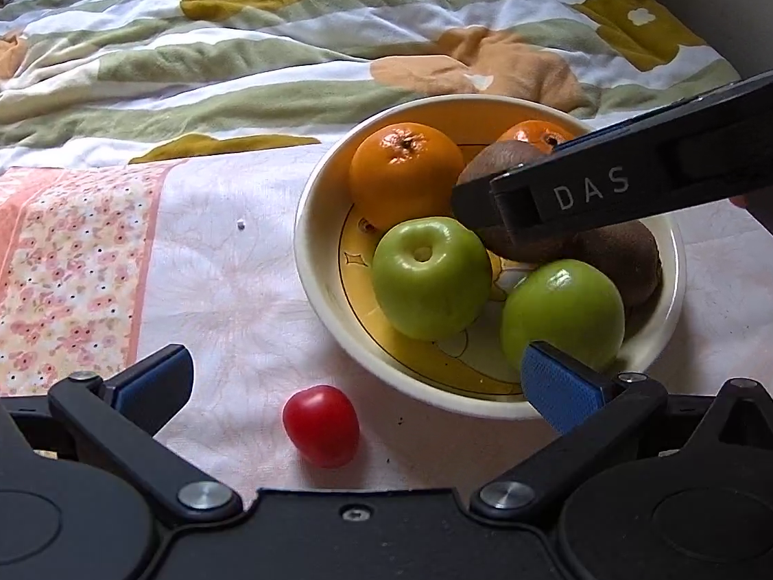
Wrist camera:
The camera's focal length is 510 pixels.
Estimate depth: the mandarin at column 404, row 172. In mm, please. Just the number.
247
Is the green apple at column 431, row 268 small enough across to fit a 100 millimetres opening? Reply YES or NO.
YES.
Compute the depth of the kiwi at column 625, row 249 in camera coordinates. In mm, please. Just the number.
221
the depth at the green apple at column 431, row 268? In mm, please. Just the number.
210
